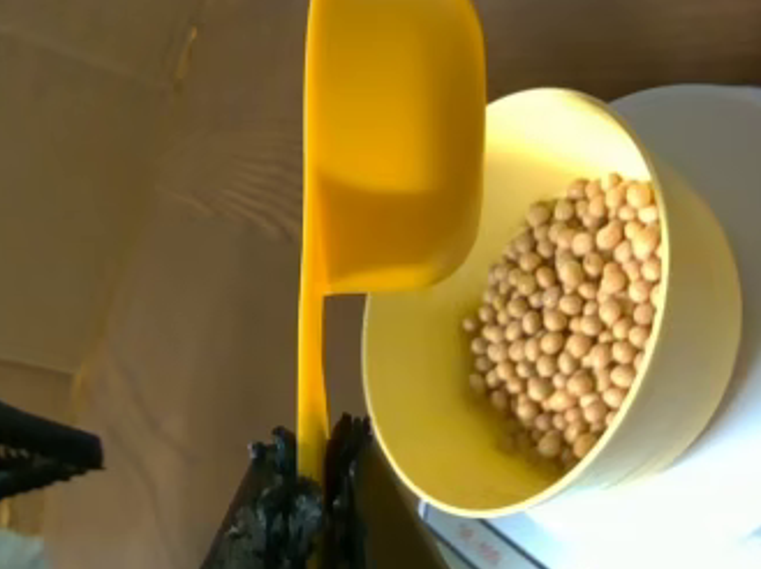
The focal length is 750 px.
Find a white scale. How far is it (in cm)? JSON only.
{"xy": [736, 551], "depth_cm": 18.6}
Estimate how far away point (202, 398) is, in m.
0.591
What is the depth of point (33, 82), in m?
0.887
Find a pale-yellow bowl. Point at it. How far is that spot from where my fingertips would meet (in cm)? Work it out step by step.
Where the fingertips would meet: pixel (294, 507), depth ≈ 9.5 cm
Pale-yellow bowl: pixel (563, 142), depth ≈ 22.4 cm
Forward = object depth − fingertip depth = 22.4 − 9.5 = 12.9 cm
Right of the fingertips ≈ 8.0 cm
Down from the fingertips ≈ -6.2 cm
Total distance = √(forward² + right² + down²) = √(12.9² + 8.0² + (-6.2)²) = 16.4 cm
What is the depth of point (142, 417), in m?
0.713
